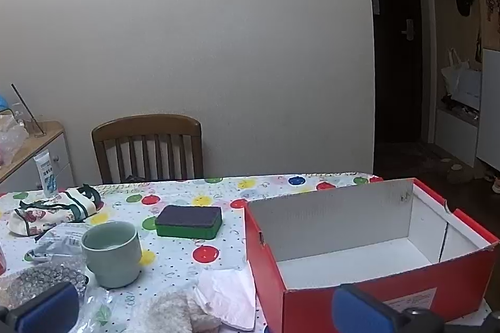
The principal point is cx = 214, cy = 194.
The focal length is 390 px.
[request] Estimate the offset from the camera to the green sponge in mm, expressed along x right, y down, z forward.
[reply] (-32, 44, 649)
